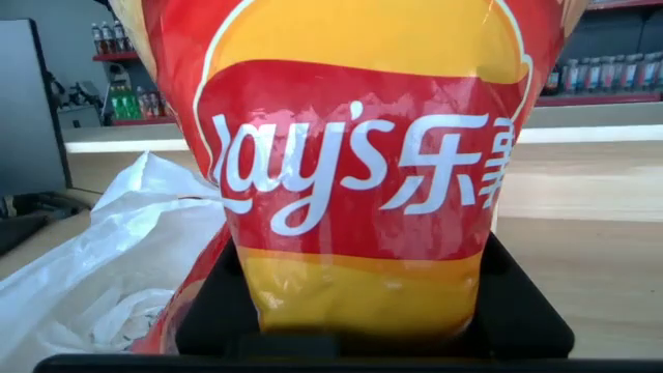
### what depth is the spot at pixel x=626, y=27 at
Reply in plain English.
Roughly 165.9 cm.

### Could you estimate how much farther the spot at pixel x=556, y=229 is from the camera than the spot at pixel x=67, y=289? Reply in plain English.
Just about 14.6 cm.

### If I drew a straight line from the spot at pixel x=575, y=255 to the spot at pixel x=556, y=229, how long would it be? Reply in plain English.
Roughly 6.2 cm in a straight line.

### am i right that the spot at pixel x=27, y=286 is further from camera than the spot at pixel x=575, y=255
no

